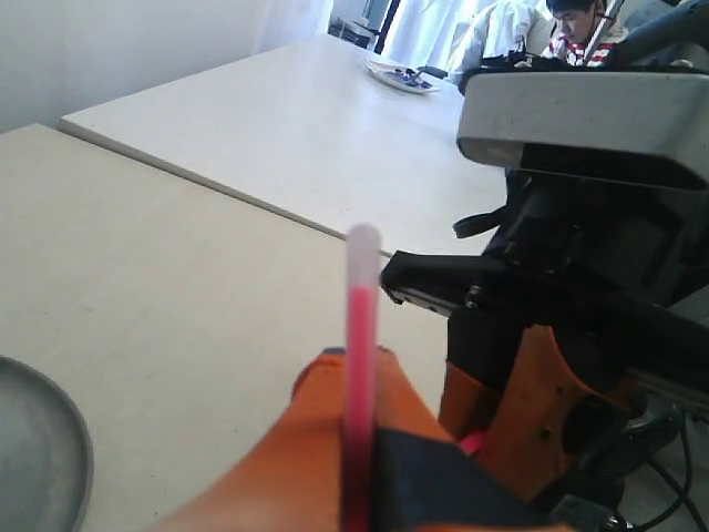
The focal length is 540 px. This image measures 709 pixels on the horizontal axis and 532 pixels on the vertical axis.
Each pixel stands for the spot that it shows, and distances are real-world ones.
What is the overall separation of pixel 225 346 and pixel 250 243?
0.203m

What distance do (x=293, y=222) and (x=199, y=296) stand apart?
0.777ft

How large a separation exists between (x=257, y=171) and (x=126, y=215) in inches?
10.28

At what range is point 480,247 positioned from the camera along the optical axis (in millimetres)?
913

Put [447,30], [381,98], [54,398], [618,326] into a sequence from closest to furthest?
[618,326] < [54,398] < [381,98] < [447,30]

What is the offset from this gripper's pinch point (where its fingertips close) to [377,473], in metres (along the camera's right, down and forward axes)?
(0.002, 0.001, -0.042)

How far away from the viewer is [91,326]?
1.634 ft

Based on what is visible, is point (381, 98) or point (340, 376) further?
point (381, 98)

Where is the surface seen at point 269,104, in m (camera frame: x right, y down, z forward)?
(-0.185, -0.302, 1.211)

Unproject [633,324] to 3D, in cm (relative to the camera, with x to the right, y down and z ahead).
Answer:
(9.3, 2.8, 18.2)

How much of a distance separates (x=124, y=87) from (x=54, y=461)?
836 millimetres

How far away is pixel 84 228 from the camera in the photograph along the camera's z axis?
0.620m

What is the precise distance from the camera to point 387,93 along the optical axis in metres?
1.655

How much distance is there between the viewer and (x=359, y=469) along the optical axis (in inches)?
3.46

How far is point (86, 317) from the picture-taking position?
0.505m

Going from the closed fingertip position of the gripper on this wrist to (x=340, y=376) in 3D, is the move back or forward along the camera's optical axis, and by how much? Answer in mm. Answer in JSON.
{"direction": "back", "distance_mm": 20}

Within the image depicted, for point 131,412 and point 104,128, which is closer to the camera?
point 131,412

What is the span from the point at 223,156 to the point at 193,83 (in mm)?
357

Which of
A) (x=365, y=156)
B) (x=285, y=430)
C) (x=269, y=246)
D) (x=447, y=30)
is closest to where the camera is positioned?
(x=285, y=430)

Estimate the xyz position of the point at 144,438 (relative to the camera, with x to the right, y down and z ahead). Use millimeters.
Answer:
(-159, 150, 418)

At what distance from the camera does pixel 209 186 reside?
2.646 ft

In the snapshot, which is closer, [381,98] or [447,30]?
[381,98]

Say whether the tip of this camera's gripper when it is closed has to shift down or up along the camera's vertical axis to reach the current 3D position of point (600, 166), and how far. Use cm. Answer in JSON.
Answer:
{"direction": "up", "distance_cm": 5.7}

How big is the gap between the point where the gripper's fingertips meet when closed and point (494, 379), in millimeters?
107

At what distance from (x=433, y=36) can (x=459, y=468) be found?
320.8 centimetres

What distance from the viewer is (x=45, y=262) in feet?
1.813

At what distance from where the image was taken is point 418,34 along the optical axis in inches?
121.92
